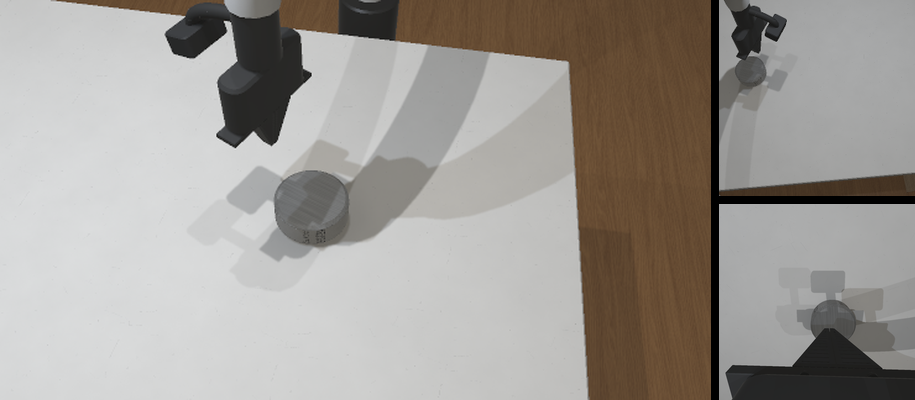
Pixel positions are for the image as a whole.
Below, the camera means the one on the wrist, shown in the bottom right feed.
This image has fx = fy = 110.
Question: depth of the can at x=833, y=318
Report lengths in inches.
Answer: 8.1 in

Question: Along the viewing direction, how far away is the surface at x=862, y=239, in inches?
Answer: 7.9 in

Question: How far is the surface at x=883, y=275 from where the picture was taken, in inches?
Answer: 8.6 in

